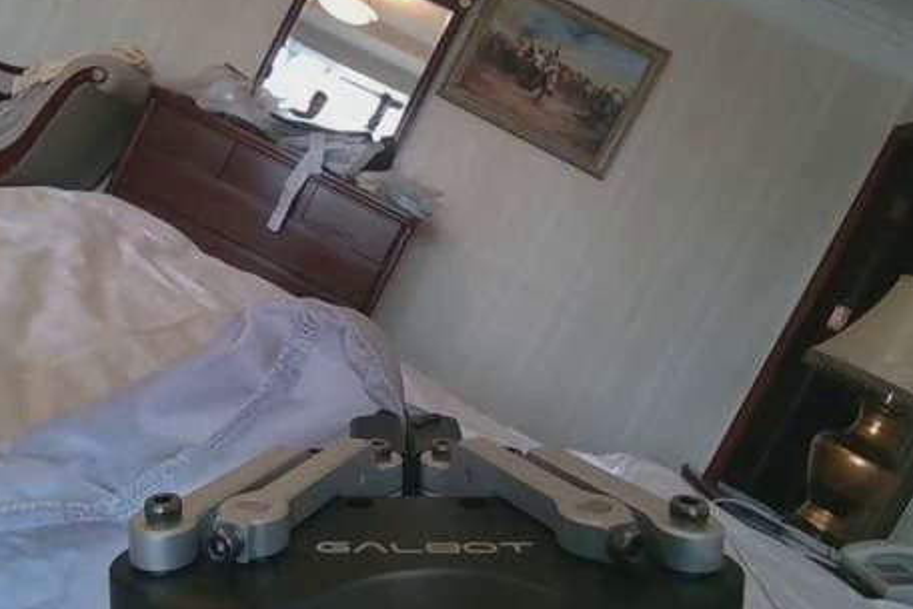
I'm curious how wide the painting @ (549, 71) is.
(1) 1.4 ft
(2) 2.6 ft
(2)
